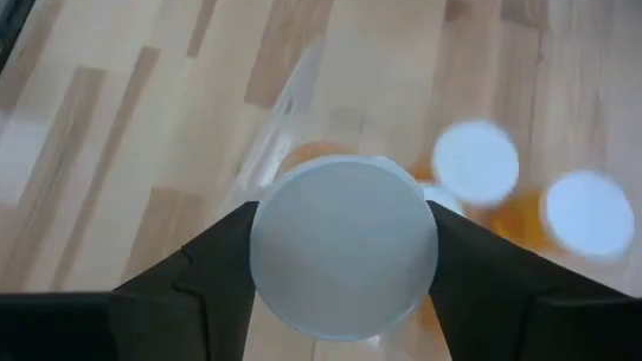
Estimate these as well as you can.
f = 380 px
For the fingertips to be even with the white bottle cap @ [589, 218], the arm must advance 7.3 cm.
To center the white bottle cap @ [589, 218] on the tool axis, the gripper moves 13.5 cm to the right and 4.4 cm down.
